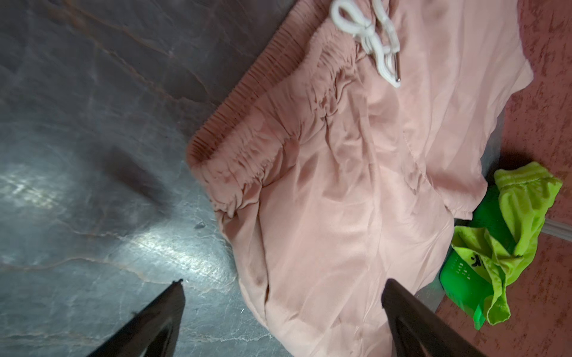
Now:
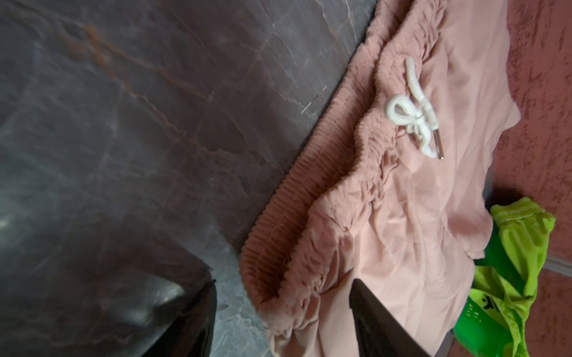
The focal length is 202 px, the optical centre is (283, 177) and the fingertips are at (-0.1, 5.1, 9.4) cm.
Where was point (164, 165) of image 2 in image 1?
[137, 109]
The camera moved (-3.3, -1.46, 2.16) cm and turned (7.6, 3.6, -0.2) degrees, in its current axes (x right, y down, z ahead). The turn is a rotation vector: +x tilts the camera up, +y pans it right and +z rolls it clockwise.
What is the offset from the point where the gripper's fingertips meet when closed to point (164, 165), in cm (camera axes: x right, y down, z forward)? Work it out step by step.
In image 1: (137, 109)
Lens distortion: small
Without the rotation = (137, 109) rotated by (-7.6, -3.6, 0.2) degrees = (123, 135)
Disparity in x = 123 - 164 = -41 px
Pixels from centre = 123 - 283 = -160 px
Depth = (focal length × move right - pixels from centre × move ahead) / disparity = (202 × (-3.3) - (-160) × 2.16) / (-41) = (-666.6 - (-345.6)) / (-41) = -321 / (-41) = 7.8 cm
Right of the camera = (x - centre x) × depth / focal length = (164 - 283) × 7.8 / 202 = -4.6 cm
Down from the camera = (y - centre y) × depth / focal length = (165 - 177) × 7.8 / 202 = -0.5 cm
From the fingertips = (right, down, depth) - fingertips = (-4.6, -0.5, 7.8) - (-0.1, 5.1, 9.4) = (-4.5, -5.6, -1.6) cm
Between the fingers? no
